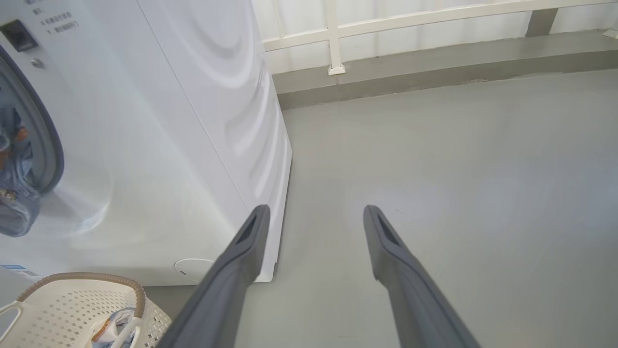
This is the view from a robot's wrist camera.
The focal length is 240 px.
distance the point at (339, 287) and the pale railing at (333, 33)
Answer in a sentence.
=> The straight-line distance between the point at (339, 287) and the pale railing at (333, 33) is 84.5 cm.
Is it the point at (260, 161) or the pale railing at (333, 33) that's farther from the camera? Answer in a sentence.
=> Of the point at (260, 161) and the pale railing at (333, 33), the more remote from the camera is the pale railing at (333, 33).
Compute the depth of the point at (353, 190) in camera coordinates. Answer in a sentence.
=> In this image, the depth of the point at (353, 190) is roughly 60.8 cm.
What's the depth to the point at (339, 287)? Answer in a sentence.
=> In this image, the depth of the point at (339, 287) is roughly 43.8 cm.
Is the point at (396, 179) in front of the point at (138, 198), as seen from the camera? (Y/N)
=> N
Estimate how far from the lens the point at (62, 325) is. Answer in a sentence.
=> In this image, the depth of the point at (62, 325) is roughly 42.8 cm.
